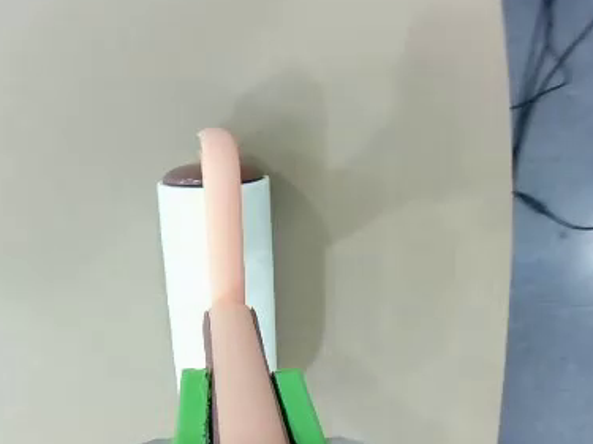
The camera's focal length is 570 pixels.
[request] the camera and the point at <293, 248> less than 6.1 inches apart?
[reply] no
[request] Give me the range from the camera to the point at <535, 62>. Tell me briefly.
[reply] It's 40 inches away.
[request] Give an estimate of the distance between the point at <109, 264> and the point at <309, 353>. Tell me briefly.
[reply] 4 inches or so.
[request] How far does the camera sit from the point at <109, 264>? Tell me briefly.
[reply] 11 inches from the camera.
